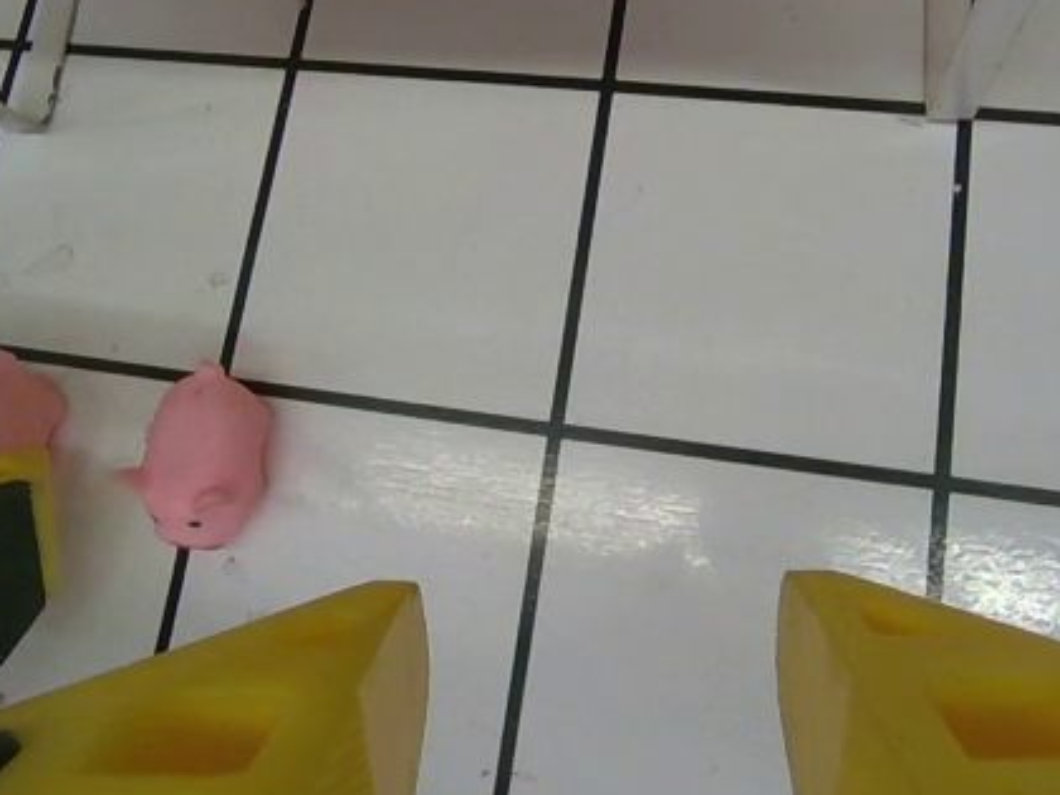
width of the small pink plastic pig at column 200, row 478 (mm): 34
